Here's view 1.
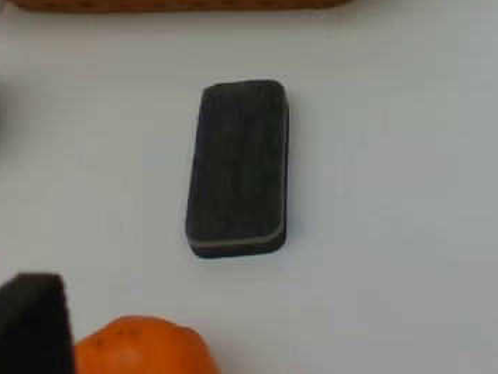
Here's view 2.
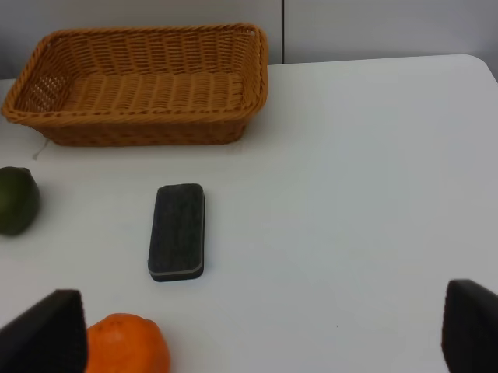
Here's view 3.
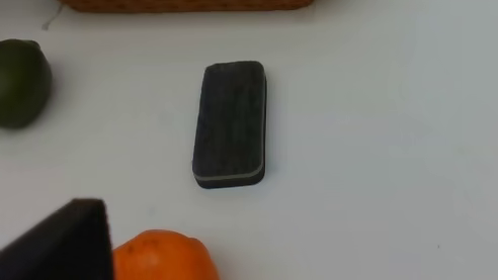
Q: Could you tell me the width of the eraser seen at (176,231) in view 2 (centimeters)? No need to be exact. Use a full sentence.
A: For the eraser seen at (176,231) in view 2, the width is 5 cm.
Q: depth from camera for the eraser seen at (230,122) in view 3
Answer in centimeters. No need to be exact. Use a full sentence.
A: In camera coordinates, the eraser seen at (230,122) in view 3 has a depth of 45 cm.
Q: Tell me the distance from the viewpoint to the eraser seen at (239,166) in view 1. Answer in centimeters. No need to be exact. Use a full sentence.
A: The estimated depth of the eraser seen at (239,166) in view 1 from the camera is 45 cm.
